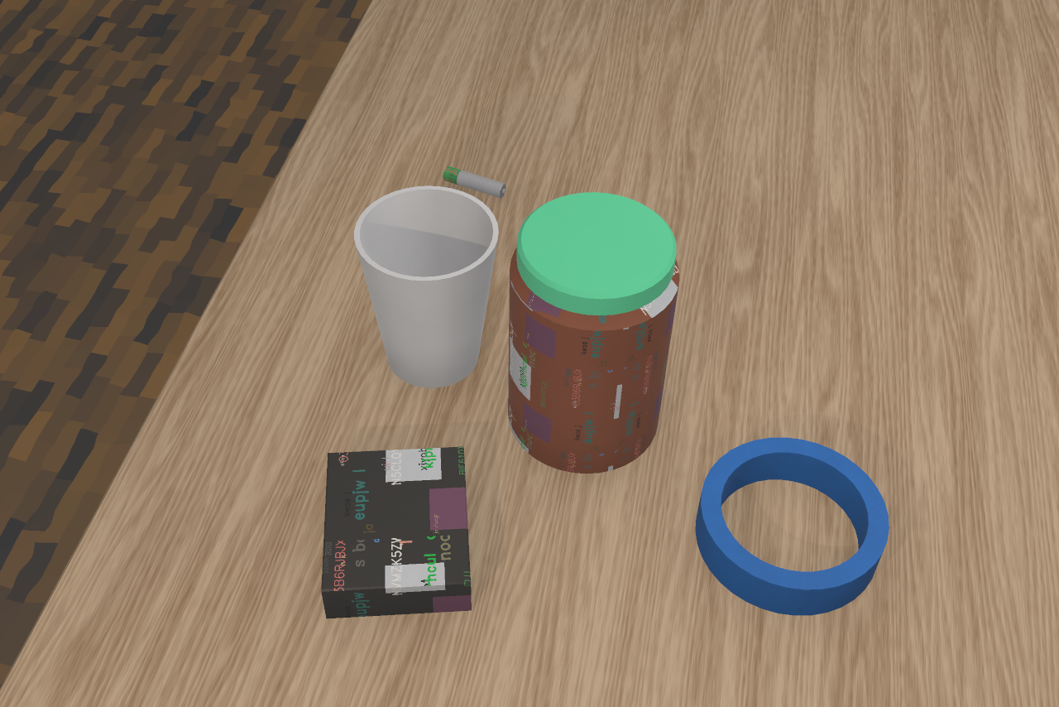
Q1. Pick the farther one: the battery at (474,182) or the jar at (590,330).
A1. battery

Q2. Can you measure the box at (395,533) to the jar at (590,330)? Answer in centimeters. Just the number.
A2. 14

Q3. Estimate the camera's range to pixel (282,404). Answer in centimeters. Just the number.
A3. 71

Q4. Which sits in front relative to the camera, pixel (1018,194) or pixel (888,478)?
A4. pixel (888,478)

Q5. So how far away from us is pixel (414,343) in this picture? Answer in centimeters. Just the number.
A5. 68

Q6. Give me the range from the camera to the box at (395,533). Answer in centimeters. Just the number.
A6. 61

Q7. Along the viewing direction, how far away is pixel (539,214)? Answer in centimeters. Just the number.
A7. 61

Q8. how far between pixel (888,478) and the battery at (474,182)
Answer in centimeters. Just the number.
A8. 34

